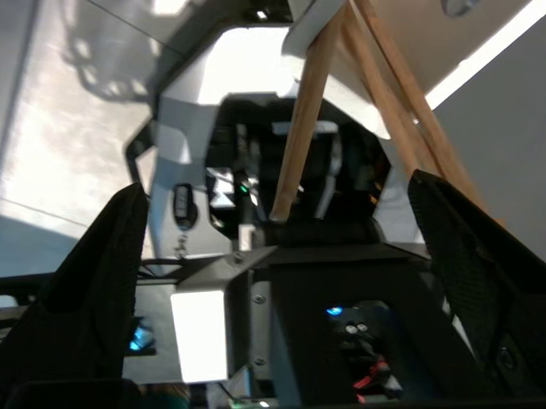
Farther one, the surface at x=125, y=35 or the surface at x=3, y=195?
Answer: The surface at x=3, y=195
Range to the surface at x=137, y=351, in inches?
Answer: 15.7 inches
Is the camera closer to the surface at x=268, y=95 than to the surface at x=33, y=234?
Answer: Yes
How far is the surface at x=433, y=286 from where the picture was taken, in inches?
Answer: 15.5 inches
Roughly how far is the surface at x=433, y=286 from the surface at x=3, y=195 in the actual scene, in inches?
Answer: 39.2 inches
The surface at x=285, y=283 — depth, in inches?
Answer: 14.8 inches
Checking: how far is the surface at x=125, y=35 from the surface at x=285, y=283, in inches?
Answer: 22.0 inches
what's the real distance the surface at x=33, y=234 to the surface at x=268, y=95
Use inches.
Answer: 33.7 inches
